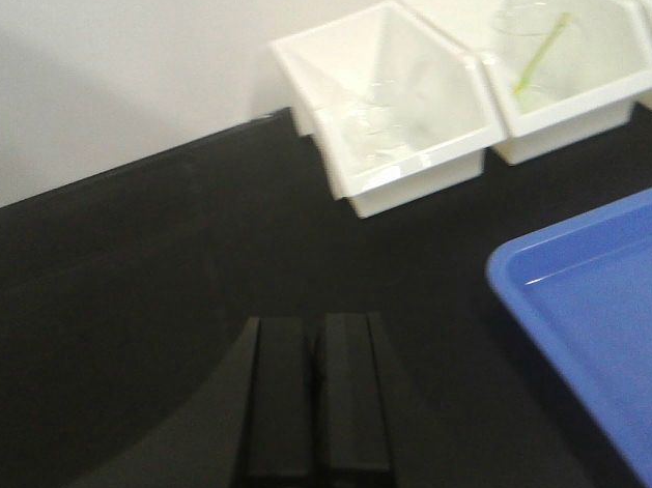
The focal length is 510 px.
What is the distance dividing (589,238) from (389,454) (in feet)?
1.28

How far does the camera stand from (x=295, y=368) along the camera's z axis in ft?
0.32

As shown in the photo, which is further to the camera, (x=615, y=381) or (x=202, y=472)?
(x=615, y=381)

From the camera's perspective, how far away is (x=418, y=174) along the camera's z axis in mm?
483

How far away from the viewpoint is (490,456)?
33.6 centimetres

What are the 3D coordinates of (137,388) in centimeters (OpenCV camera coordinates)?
(-15.6, 12.0, 42.8)

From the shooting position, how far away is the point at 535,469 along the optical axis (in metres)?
0.33

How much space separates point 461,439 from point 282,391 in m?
0.30

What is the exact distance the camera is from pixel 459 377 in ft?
1.23

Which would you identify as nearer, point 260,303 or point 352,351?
point 352,351

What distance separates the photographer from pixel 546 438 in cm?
33.6

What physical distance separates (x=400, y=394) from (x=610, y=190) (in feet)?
1.49

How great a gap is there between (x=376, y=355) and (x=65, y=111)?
635 millimetres

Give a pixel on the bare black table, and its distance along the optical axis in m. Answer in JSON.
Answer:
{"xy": [129, 307], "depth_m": 0.494}

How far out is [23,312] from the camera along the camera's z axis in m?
0.52

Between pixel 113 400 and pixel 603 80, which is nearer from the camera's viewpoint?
pixel 113 400

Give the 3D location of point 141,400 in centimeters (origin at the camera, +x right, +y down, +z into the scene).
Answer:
(-15.0, 12.7, 41.9)

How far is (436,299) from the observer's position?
42.6cm
